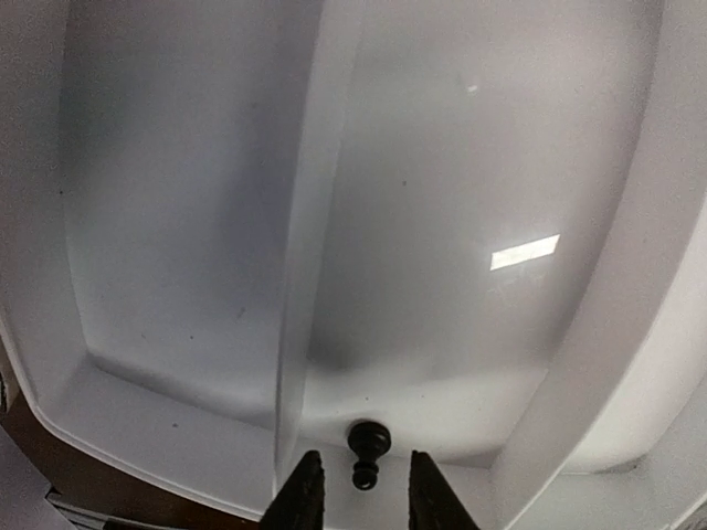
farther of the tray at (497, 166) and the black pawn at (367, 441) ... the black pawn
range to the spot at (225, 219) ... 10.0 centimeters
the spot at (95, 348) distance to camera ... 12.9 centimeters
